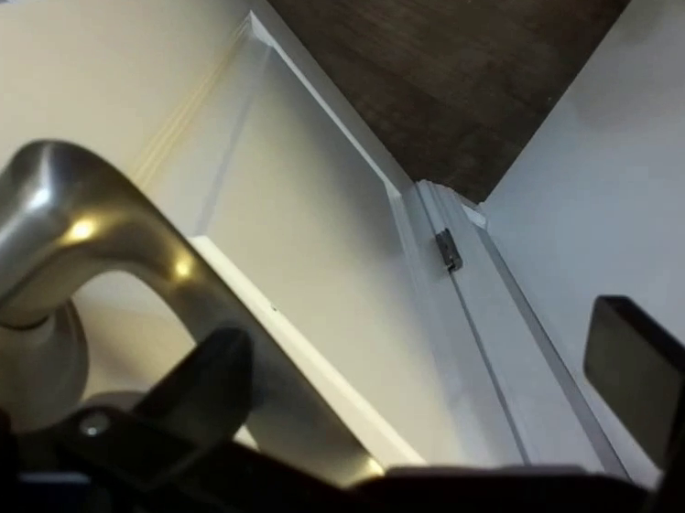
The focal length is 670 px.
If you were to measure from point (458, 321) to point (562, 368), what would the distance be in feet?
0.45

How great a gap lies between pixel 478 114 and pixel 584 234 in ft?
1.09

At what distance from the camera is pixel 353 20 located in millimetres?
1037

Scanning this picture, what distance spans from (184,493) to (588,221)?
853 mm

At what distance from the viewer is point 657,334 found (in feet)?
0.47

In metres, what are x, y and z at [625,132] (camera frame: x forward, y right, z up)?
(0.899, 0.361, 0.160)

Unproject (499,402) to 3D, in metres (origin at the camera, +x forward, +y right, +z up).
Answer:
(0.603, 0.137, -0.129)

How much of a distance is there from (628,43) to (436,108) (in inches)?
11.21

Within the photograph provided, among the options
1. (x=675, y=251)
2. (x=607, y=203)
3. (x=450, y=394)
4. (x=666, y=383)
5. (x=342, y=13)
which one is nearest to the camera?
(x=666, y=383)

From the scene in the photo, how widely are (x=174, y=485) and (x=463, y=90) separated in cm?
106.8

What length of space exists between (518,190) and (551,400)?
0.51m

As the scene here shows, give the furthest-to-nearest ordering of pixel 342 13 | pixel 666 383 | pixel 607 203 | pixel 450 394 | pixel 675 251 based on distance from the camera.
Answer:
pixel 342 13 → pixel 607 203 → pixel 675 251 → pixel 450 394 → pixel 666 383

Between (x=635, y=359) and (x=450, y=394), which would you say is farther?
(x=450, y=394)

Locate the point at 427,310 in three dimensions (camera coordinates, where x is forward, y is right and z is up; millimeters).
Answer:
(694, 85, -55)

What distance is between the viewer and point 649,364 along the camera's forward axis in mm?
141

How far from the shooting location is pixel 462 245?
3.085 feet

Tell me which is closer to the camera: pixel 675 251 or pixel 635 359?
pixel 635 359

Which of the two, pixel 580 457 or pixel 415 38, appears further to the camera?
pixel 415 38

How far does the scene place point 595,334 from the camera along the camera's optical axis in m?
0.16

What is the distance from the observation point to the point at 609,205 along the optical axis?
2.804 ft

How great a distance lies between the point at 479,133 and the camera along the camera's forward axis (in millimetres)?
1131

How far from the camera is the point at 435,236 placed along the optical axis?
0.93 m

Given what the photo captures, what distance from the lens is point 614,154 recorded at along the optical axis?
90.0 centimetres
